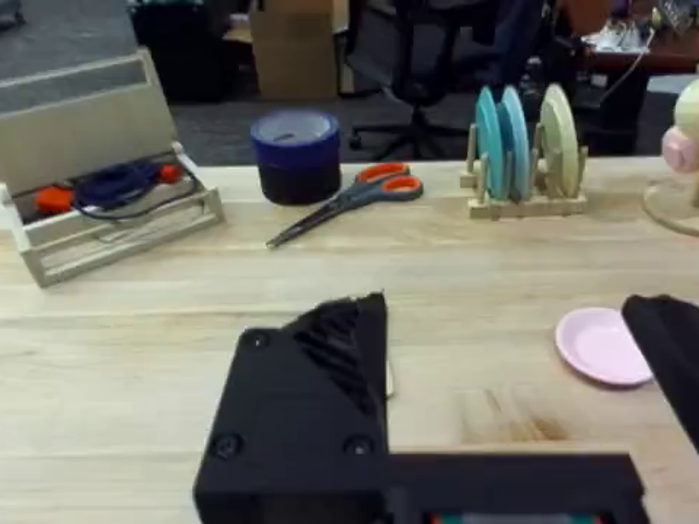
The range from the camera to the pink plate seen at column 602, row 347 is 40.4cm.
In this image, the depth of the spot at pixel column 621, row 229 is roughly 53.2cm.
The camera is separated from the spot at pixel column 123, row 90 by 57.4cm.
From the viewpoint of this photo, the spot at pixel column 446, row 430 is 36.1cm away.
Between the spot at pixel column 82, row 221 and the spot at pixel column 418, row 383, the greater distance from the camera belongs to the spot at pixel column 82, row 221.
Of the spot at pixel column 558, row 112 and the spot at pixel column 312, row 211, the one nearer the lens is the spot at pixel column 558, row 112.
